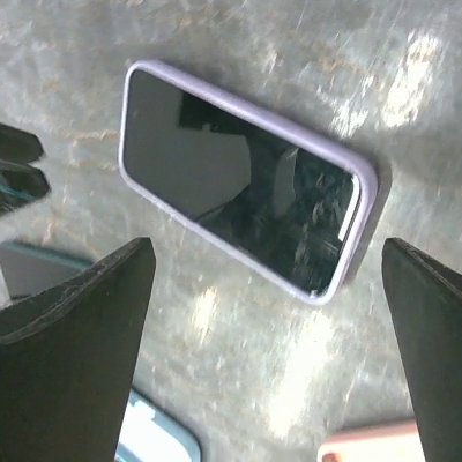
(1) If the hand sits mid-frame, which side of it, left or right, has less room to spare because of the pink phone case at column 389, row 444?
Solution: right
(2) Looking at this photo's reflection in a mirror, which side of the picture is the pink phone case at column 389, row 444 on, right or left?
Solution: left
